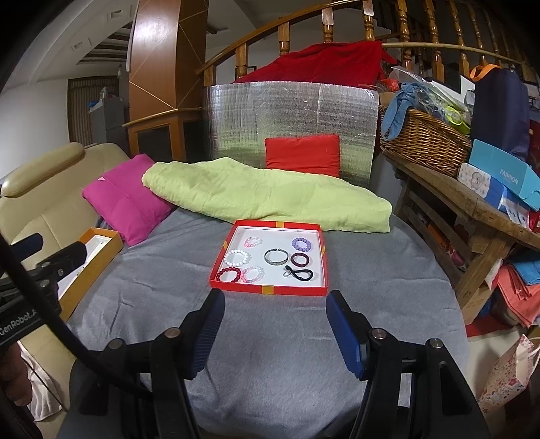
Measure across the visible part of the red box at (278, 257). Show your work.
Physical size ~ 28.6 cm
Opposite edges: (218, 254), (326, 260)
Size in the image = sqrt((326 - 218)**2 + (260 - 254)**2) = 108 px
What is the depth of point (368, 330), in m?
0.080
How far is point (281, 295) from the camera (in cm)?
44.8
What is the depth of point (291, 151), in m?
1.066
